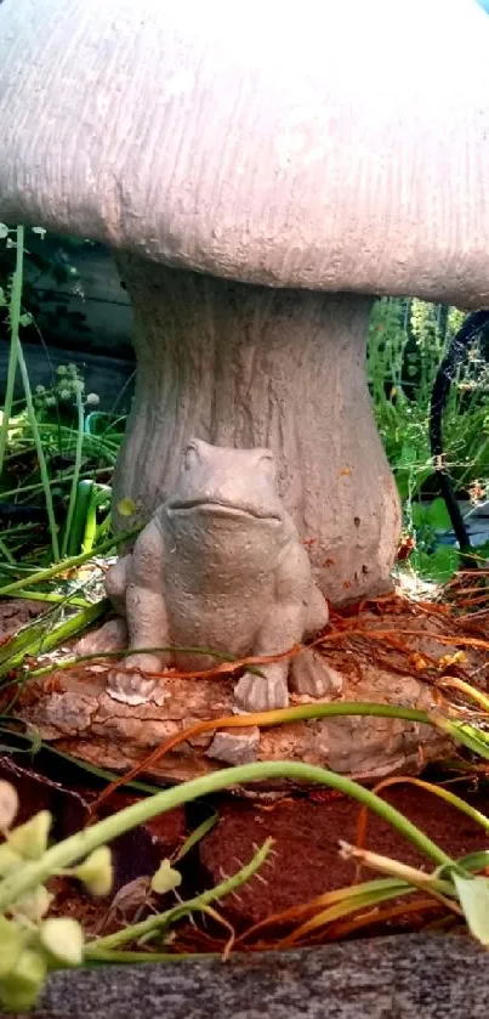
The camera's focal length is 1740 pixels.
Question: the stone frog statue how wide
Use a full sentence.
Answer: The real-world width of the stone frog statue is close to 126 mm.

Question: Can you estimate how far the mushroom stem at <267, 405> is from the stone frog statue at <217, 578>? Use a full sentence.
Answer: Taking depth into account, the stone frog statue at <217, 578> and the mushroom stem at <267, 405> are 132 mm apart.

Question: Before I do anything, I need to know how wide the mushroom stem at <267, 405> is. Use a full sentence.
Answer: The width across the mushroom stem at <267, 405> works out to 201 mm.

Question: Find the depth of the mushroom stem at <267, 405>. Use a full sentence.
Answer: The z-distance from the camera to the mushroom stem at <267, 405> is 1045 mm.

